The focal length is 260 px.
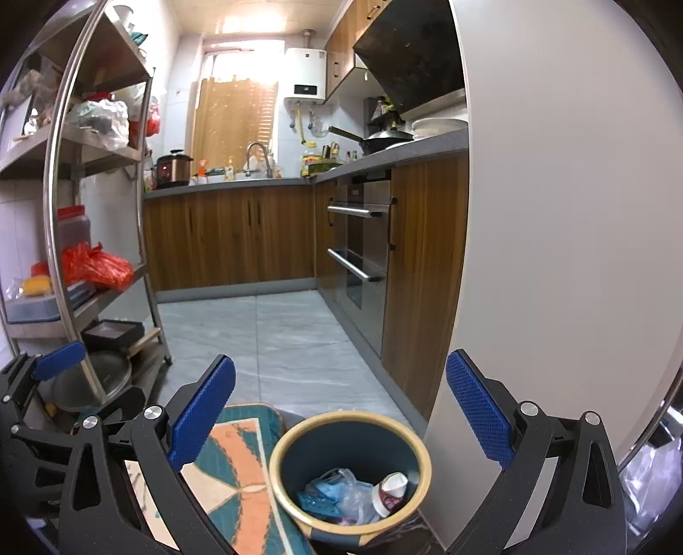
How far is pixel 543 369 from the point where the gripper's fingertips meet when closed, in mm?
228

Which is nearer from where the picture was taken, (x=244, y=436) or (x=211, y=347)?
(x=244, y=436)

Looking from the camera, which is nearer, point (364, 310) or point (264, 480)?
point (264, 480)

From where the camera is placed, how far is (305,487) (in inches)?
16.95

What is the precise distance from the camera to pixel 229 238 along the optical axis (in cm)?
159.3

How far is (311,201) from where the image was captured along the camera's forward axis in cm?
168.6

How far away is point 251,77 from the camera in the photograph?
1.726 meters

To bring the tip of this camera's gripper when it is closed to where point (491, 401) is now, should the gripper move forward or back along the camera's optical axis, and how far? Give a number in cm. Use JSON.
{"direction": "back", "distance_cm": 5.8}

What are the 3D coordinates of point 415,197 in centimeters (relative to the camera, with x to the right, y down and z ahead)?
(17.8, -20.6, 60.1)

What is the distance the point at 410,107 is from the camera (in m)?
1.271

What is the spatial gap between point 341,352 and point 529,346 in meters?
0.953

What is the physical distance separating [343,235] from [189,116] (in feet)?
5.955

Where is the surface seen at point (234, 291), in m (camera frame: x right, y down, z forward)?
(-0.734, 0.060, 1.709)

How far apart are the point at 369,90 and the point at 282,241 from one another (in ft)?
4.378

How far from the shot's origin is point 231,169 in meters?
1.892

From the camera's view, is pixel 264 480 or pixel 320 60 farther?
pixel 320 60

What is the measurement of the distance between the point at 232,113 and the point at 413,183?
6.754 feet

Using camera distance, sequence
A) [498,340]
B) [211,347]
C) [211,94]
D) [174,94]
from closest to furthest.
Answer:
[498,340] → [211,347] → [174,94] → [211,94]

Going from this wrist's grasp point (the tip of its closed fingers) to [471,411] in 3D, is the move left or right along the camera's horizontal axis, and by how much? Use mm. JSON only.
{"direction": "right", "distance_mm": 48}

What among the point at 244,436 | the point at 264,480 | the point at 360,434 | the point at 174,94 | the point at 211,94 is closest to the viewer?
the point at 264,480

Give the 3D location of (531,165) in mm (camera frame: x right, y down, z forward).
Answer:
(193, -119, 197)

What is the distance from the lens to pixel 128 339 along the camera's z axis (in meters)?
0.695

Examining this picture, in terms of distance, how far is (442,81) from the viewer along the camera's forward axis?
3.049ft

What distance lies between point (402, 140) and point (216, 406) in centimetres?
128.0

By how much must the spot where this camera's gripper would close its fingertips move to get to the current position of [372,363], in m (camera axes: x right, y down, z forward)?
(0.116, 0.272, 0.846)

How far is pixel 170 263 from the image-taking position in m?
1.511

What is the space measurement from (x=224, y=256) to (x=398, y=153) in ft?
4.522
